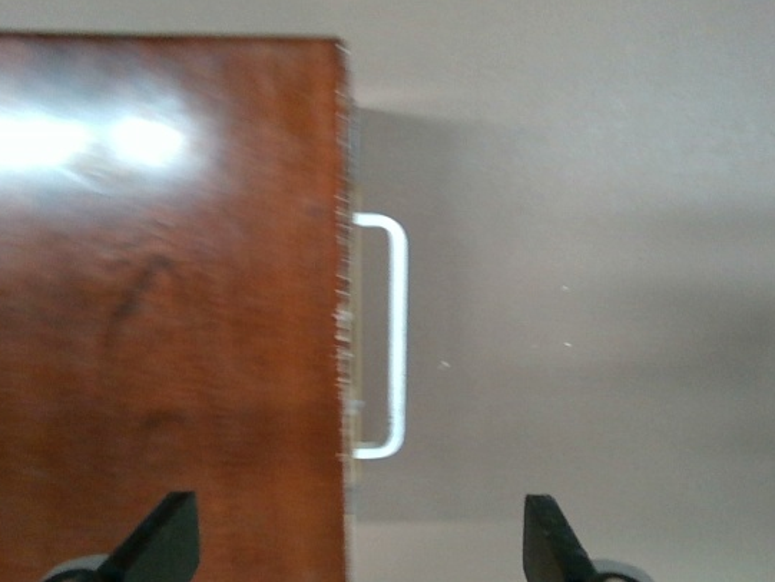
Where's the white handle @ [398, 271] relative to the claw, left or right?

I'm going with right.

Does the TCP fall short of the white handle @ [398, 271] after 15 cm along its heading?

Yes

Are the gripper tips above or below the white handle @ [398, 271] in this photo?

In the photo, the gripper tips are below the white handle @ [398, 271].

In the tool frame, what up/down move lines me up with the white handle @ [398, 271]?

It's 7.1 cm up.

